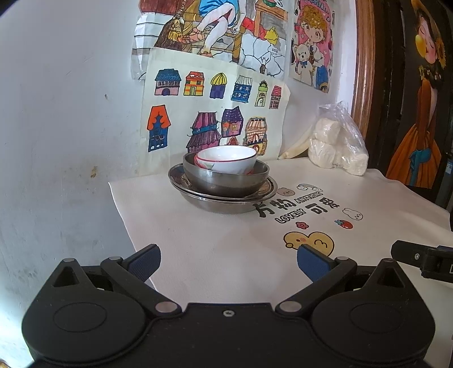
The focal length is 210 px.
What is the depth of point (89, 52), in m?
0.21
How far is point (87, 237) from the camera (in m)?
0.33
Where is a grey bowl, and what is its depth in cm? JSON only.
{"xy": [214, 183], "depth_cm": 26.7}
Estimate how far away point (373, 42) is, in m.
0.49
